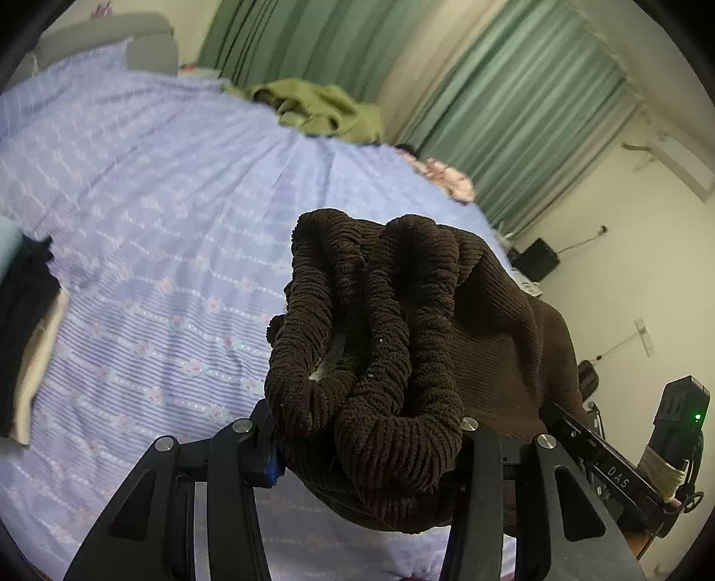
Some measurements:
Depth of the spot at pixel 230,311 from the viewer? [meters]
roughly 0.380 meters
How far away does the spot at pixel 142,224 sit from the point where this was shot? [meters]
roughly 0.361 meters
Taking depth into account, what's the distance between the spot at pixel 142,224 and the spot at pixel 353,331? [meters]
roughly 0.486 meters
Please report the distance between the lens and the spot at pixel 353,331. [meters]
roughly 0.083 meters
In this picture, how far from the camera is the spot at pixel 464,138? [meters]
roughly 1.719 meters
